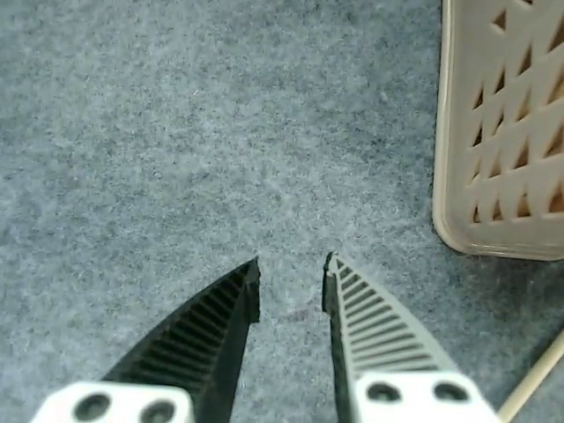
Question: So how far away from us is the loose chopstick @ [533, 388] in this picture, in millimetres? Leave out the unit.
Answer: 178

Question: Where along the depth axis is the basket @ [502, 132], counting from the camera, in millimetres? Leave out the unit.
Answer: 138

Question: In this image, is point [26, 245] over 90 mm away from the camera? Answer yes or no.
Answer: Yes.

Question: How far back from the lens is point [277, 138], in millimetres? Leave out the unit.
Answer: 191

